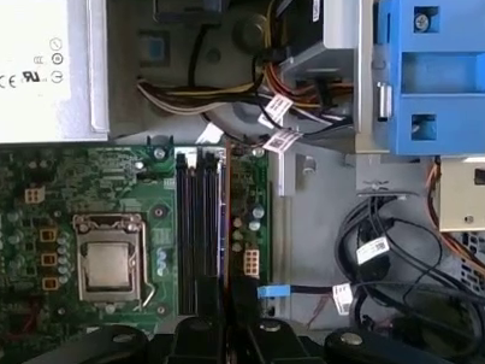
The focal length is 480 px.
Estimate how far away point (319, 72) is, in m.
0.302
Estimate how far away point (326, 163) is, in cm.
36.7
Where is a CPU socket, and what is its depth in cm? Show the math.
Pixel: (108, 238)
Edges: (108, 215), (108, 301)
Apparent size = 301 - 215 = 86 px
Physical size ≈ 6.5 cm
Depth = focal length * physical size / apparent size = 480 * 6.5 / 86 = 36.3 cm
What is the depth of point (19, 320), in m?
0.360
